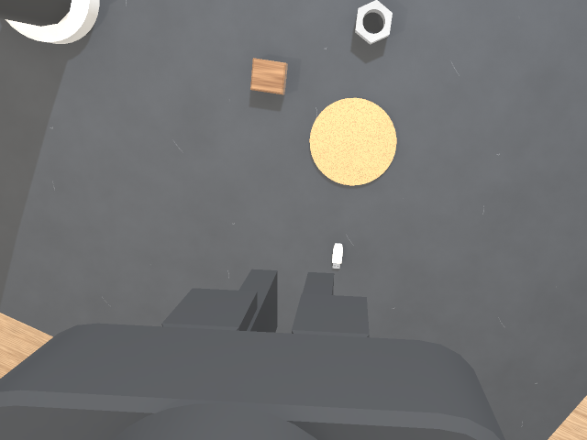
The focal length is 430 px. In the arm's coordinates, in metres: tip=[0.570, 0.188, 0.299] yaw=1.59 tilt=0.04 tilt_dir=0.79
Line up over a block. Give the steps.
Block: at (269, 76)
Spot straight below the gripper: (324, 166)
Error right in the picture ≈ -0.055 m
Error up in the picture ≈ 0.087 m
Picture right, in the arm's axes = (cos(yaw), sin(yaw)) = (cos(1.59), sin(1.59)) = (-0.019, 1.000)
Picture up, in the arm's axes = (-sin(yaw), cos(yaw)) = (-1.000, -0.019)
Move = error right × picture right + error up × picture up = -0.055 × (-0.019, 1.000) + 0.087 × (-1.000, -0.019) = (-0.086, -0.057) m
Goal = tip + move = (0.570, 0.188) + (-0.086, -0.057) = (0.484, 0.131) m
Distance to move = √((-0.086)² + (-0.057)²) = 0.103 m
Lined up before moving (within 0.02 m)? 0.103 ≥ 0.02, so no
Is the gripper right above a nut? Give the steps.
Nut: at (382, 13)
Spot straight below the gripper: (324, 166)
Error right in the picture ≈ 0.050 m
Error up in the picture ≈ 0.147 m
Picture right, in the arm's axes = (cos(yaw), sin(yaw)) = (cos(1.59), sin(1.59)) = (-0.019, 1.000)
Picture up, in the arm's axes = (-sin(yaw), cos(yaw)) = (-1.000, -0.019)
Move = error right × picture right + error up × picture up = 0.050 × (-0.019, 1.000) + 0.147 × (-1.000, -0.019) = (-0.148, 0.047) m
Goal = tip + move = (0.570, 0.188) + (-0.148, 0.047) = (0.422, 0.235) m
Distance to move = √((-0.148)² + 0.047²) = 0.155 m
Lined up (within 0.02 m)? 0.155 ≥ 0.02, so no
